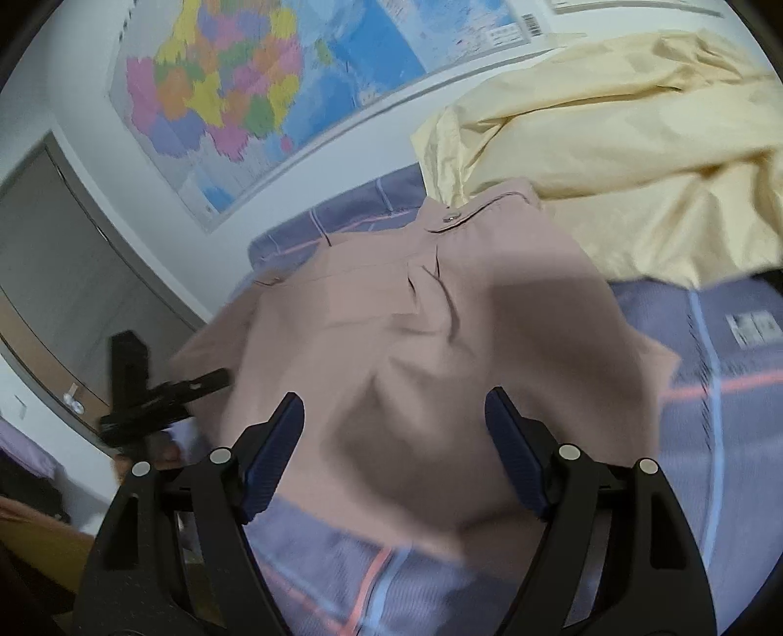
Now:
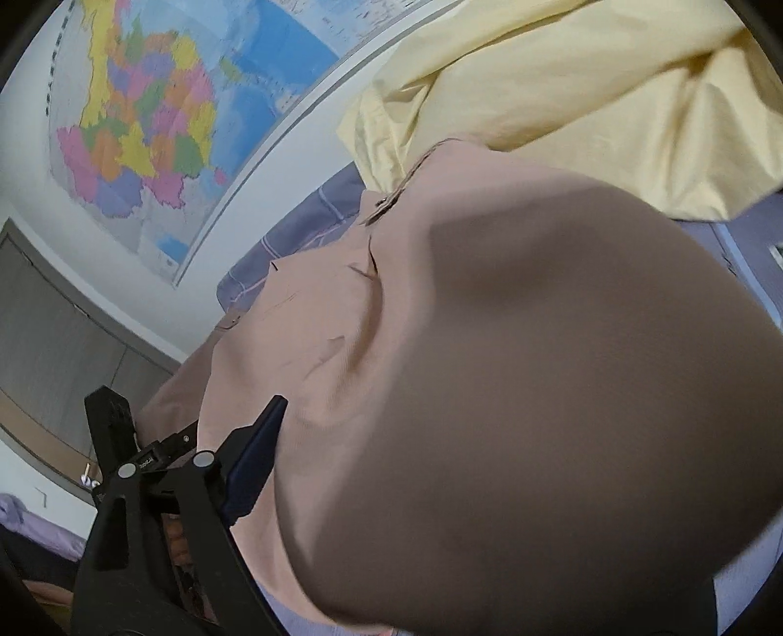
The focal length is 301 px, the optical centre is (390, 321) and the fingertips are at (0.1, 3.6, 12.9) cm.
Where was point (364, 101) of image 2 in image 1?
[442, 120]
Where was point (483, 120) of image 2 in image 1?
[538, 173]
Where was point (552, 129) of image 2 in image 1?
[586, 194]
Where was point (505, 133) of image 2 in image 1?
[551, 187]
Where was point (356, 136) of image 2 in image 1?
[427, 146]
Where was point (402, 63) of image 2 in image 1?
[484, 99]
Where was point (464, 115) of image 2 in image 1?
[525, 163]
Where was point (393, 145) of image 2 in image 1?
[458, 164]
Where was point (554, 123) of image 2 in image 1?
[589, 190]
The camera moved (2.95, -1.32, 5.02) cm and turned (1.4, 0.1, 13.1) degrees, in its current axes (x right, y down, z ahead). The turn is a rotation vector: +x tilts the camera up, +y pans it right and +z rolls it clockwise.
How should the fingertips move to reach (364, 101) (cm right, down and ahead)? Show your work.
In image 1: (442, 120)
Lens distortion: too large to triangulate
Depth by eye ~ 22.0 cm
Right of the camera ~ -2.4 cm
Down from the camera ~ -20.0 cm
Offset = (right, down, depth) - fingertips = (-2.4, -20.0, 22.0) - (0.1, 3.6, 12.9) = (-2.5, -23.6, 9.1) cm
Between the fingers? no
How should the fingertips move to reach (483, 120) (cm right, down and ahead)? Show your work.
In image 1: (538, 173)
Lens distortion: large, but it mostly cancels out here
Without the rotation = (538, 173) rotated by (-1.4, -0.1, -13.1) degrees = (499, 153)
Parallax in y = 153 - 120 = 33 px
Pixels from centre = 153 - 321 = -168 px
Depth = (focal length * move down - pixels from centre * move ahead) / parallax = (301 * (-1.32) - (-168) * 5.02) / 33 = (-397.32 - (-843.36)) / 33 = 446.04 / 33 = 13.5 cm
Right of the camera ~ 5.2 cm
Down from the camera ~ -11.2 cm
Offset = (right, down, depth) - fingertips = (5.2, -11.2, 13.5) - (0.1, 3.6, 12.9) = (5.1, -14.8, 0.6) cm
Between the fingers? no
